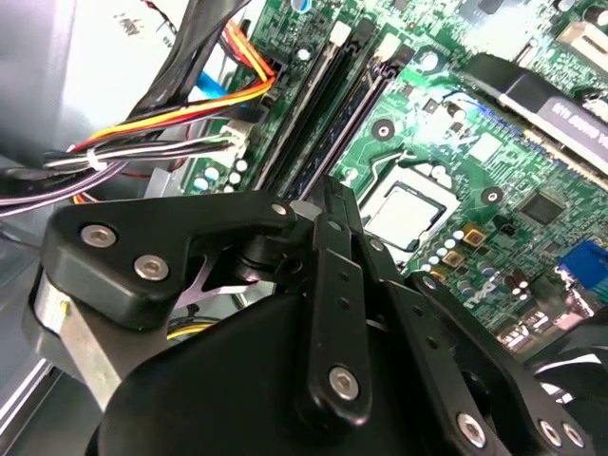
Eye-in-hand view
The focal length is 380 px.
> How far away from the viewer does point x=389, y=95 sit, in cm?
About 18.9 centimetres from the camera.
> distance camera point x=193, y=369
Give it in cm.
Estimated at 6.0 centimetres.
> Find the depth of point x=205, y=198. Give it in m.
I'd estimate 0.102 metres.
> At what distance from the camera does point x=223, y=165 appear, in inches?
Point x=223, y=165 sits about 8.3 inches away.
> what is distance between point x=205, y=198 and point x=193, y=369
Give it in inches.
They're about 2.1 inches apart.
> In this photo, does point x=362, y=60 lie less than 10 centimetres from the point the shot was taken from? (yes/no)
no
